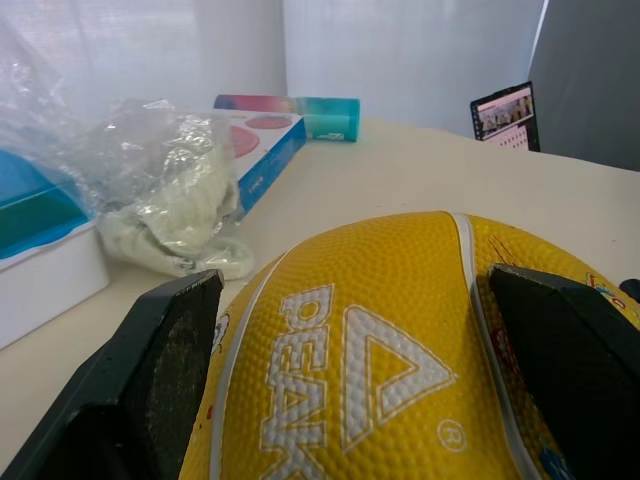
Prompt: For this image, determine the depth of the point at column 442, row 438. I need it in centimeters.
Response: 6.9 cm.

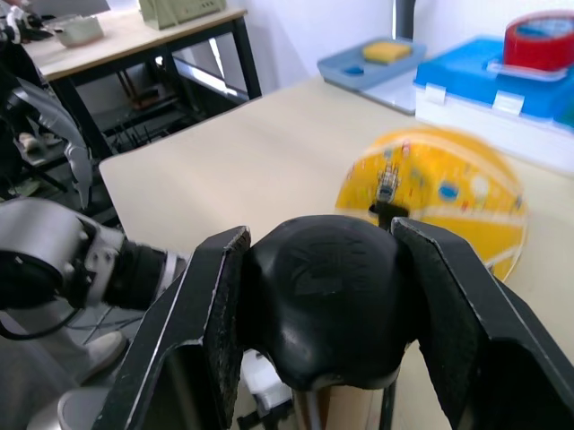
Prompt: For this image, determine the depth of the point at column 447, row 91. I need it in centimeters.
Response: 54.9 cm.

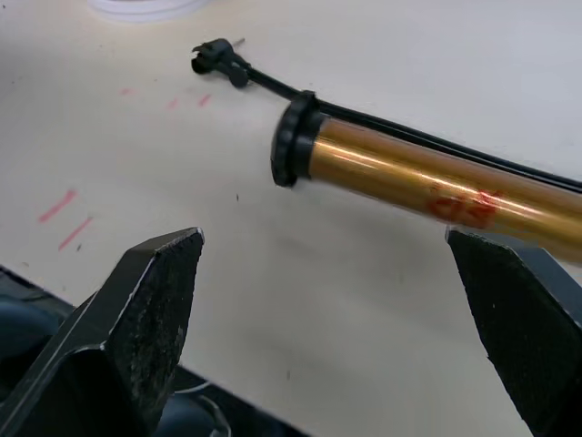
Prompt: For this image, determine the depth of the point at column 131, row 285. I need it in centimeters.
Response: 6.5 cm.

